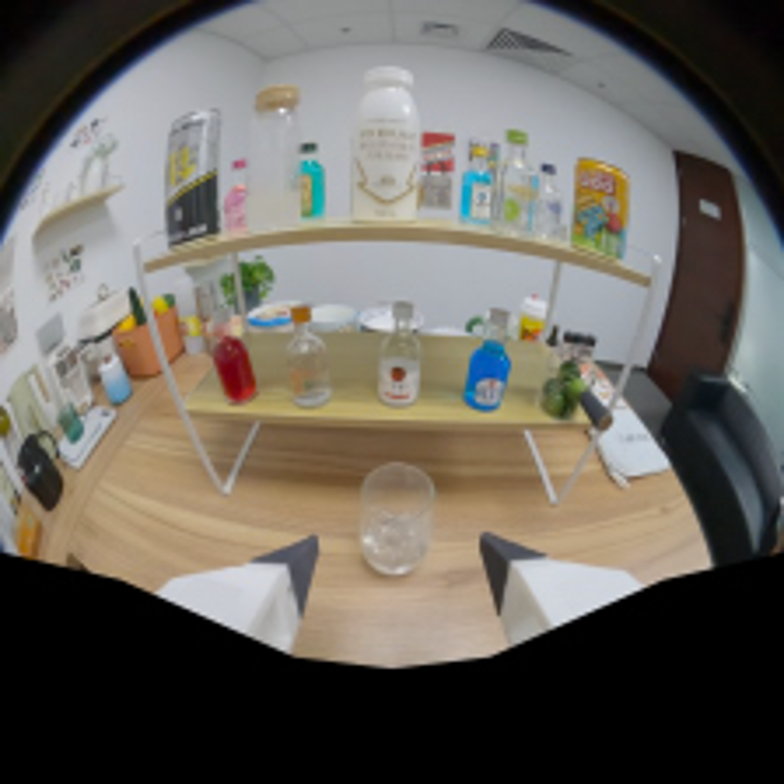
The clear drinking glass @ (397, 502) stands 13cm high.
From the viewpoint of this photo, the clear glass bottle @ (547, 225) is 27cm away.
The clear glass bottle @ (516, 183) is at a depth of 17cm.
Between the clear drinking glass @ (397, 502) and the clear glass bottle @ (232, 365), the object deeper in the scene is the clear drinking glass.
